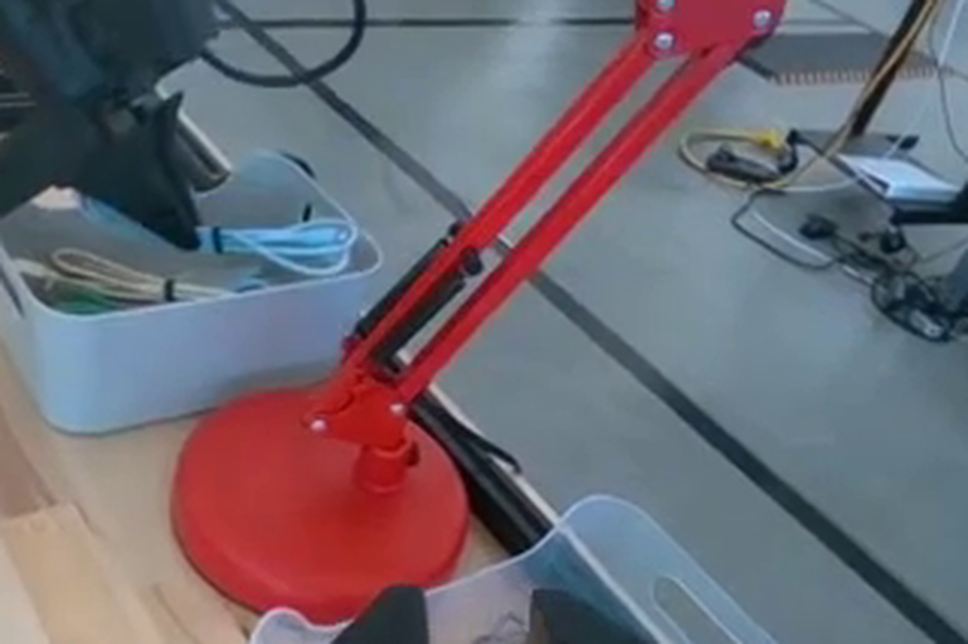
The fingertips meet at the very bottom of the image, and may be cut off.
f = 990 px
Say whether the white bin located at x=609, y=557 is less than 50 cm from the pincer tips. (Y/N)
Y
